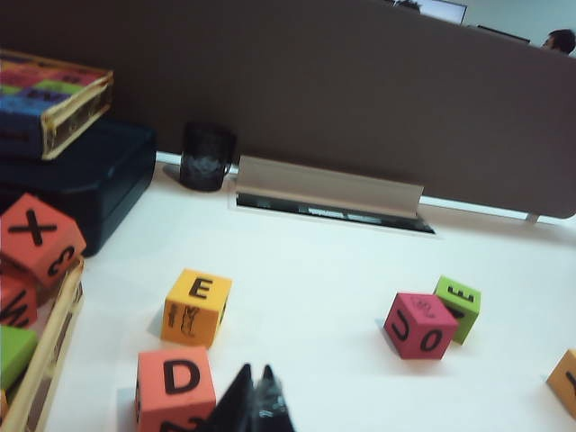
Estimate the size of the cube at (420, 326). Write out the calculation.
True size ≈ 7.9 cm
Edge pixels: (384, 324), (456, 328)
Size in the image = sqrt((456 - 384)^2 + (328 - 324)^2) = 72 px
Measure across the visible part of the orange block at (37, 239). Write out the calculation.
True size ≈ 5.4 cm
Edge pixels: (20, 266), (56, 211)
Size in the image = sqrt((56 - 20)^2 + (266 - 211)^2) = 66 px
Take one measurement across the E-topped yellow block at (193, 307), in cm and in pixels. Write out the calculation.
True size ≈ 5.3 cm
Edge pixels: (166, 301), (222, 315)
Size in the image = sqrt((222 - 166)^2 + (315 - 301)^2) = 58 px
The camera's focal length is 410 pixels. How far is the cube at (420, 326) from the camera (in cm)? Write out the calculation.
Depth = focal length * true size / size in the image = 410 * 7.9 / 72 = 45.0 cm
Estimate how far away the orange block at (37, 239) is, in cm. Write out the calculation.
Depth = focal length * true size / size in the image = 410 * 5.4 / 66 = 33.5 cm
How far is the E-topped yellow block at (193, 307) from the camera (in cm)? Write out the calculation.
Depth = focal length * true size / size in the image = 410 * 5.3 / 58 = 37.5 cm
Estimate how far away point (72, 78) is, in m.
0.585
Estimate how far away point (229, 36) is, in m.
0.652
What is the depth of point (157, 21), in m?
0.629
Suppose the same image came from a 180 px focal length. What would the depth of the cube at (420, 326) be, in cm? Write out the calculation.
Depth = focal length * true size / size in the image = 180 * 7.9 / 72 = 19.8 cm
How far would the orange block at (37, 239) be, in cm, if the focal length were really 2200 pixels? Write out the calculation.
Depth = focal length * true size / size in the image = 2200 * 5.4 / 66 = 180.0 cm
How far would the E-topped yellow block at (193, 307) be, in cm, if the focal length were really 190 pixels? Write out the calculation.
Depth = focal length * true size / size in the image = 190 * 5.3 / 58 = 17.4 cm
